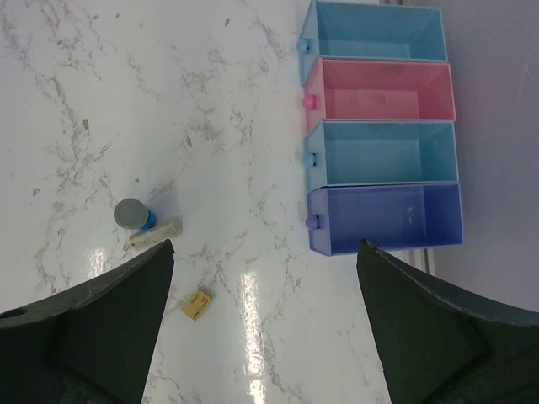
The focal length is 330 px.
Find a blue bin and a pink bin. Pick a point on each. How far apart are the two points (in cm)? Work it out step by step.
Blue bin: at (339, 29), depth ~ 43.8 cm
Pink bin: at (345, 90), depth ~ 45.3 cm
Difference across the image ~ 7.7 cm
Depth difference = 45.3 - 43.8 = 1.5 cm
Straight-line distance = sqrt(difference across the image**2 + depth difference**2) = sqrt(7.7**2 + 1.5**2) = 7.8 cm
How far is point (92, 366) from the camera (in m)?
0.080
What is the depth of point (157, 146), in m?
0.416
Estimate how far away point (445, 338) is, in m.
0.074
